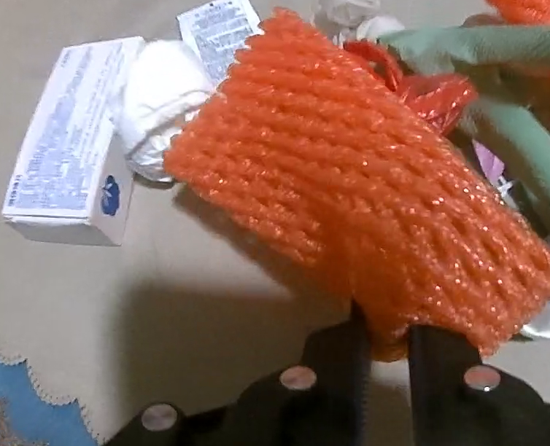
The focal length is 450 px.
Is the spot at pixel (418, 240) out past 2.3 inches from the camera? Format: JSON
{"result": true}

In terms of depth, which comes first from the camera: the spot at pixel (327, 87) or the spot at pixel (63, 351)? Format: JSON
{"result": "spot at pixel (327, 87)"}

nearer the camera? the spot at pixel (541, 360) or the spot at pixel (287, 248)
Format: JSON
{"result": "spot at pixel (287, 248)"}

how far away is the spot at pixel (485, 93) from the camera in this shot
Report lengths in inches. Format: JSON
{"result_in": 5.7}

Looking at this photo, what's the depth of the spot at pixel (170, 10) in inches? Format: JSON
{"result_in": 10.5}

